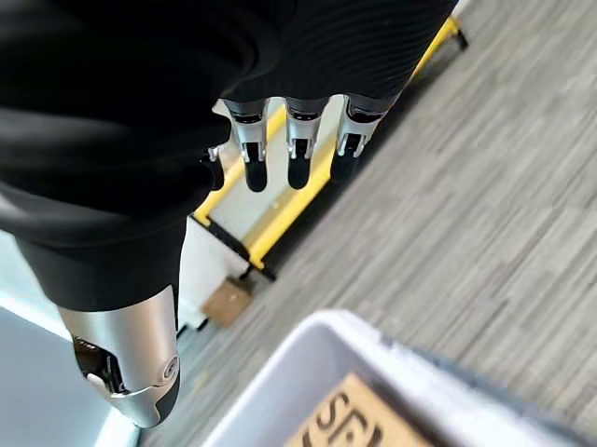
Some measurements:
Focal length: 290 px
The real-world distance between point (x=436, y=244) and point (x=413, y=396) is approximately 657 millimeters.
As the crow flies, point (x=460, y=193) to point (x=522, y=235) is 231 millimeters.
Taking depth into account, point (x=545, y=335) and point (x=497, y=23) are 1270 millimeters apart.
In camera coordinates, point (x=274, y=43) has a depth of 64 millimeters.
